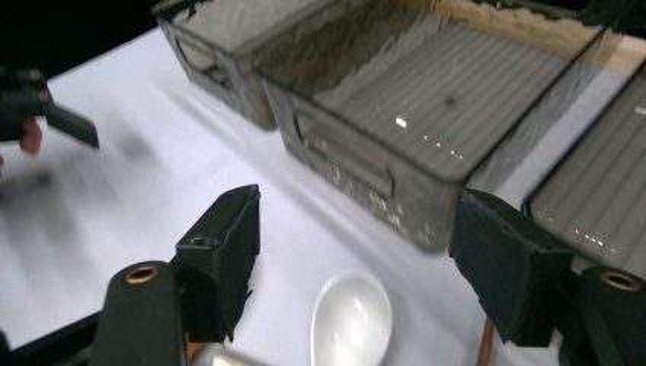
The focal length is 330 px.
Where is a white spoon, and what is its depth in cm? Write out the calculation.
Location: (352, 310)
Endpoints: (313, 318), (390, 318)
Apparent span = 390 - 313 = 77 px
Actual span ≈ 4.1 cm
Depth = focal length * actual span / apparent span = 330 * 4.1 / 77 = 17.6 cm
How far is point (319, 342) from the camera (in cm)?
17.3
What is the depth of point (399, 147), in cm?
26.1
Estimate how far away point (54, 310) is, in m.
0.224
